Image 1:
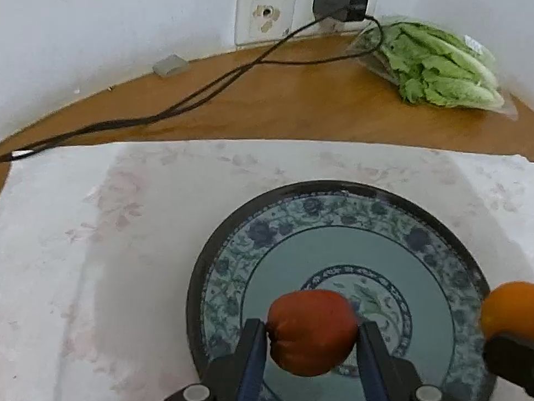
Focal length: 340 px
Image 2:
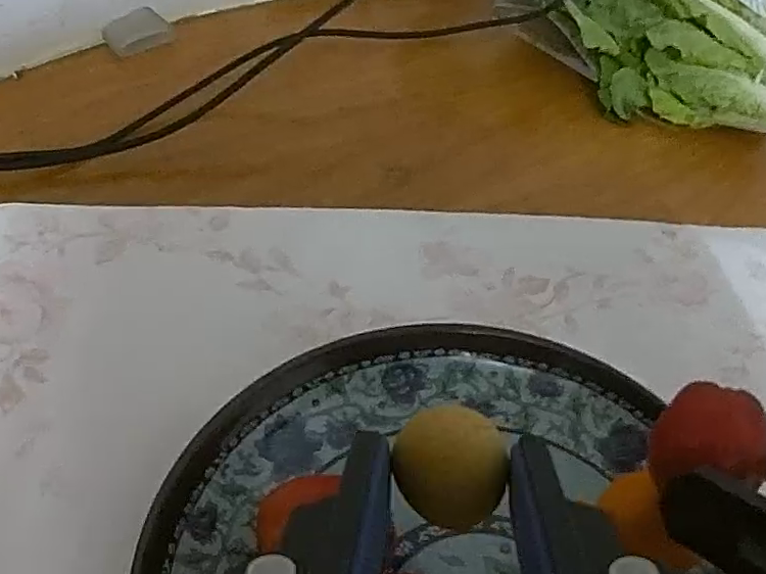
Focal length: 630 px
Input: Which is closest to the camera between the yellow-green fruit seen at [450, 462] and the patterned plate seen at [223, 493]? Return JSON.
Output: {"answer": "yellow-green fruit"}
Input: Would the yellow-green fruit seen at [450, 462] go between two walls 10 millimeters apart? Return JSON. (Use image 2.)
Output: {"answer": false}
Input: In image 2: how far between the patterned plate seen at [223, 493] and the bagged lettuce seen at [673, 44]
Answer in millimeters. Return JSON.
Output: {"answer_mm": 339}
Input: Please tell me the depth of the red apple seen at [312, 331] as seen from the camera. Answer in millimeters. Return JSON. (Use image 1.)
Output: {"answer_mm": 106}
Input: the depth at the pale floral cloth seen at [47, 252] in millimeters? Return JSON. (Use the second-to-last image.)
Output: {"answer_mm": 166}
